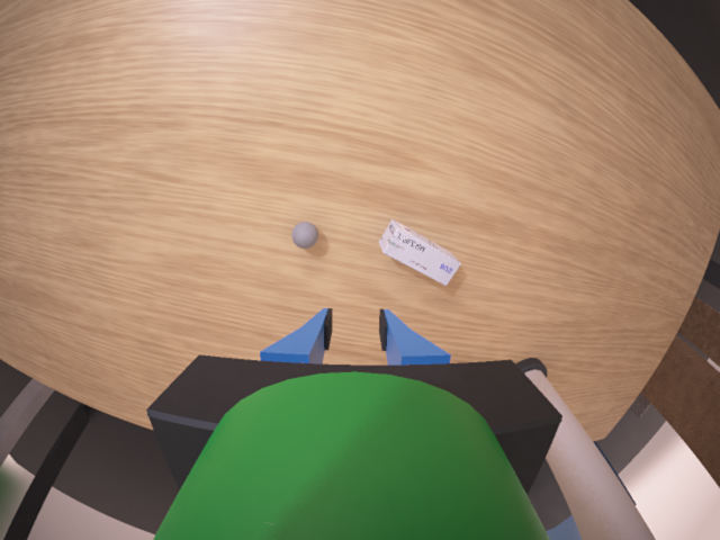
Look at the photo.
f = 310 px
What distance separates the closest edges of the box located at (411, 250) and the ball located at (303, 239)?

69 millimeters

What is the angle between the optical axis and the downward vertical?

24 degrees

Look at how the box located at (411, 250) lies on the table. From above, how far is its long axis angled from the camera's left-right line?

29 degrees

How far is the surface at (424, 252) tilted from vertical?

89 degrees

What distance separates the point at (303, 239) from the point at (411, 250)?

114 millimeters

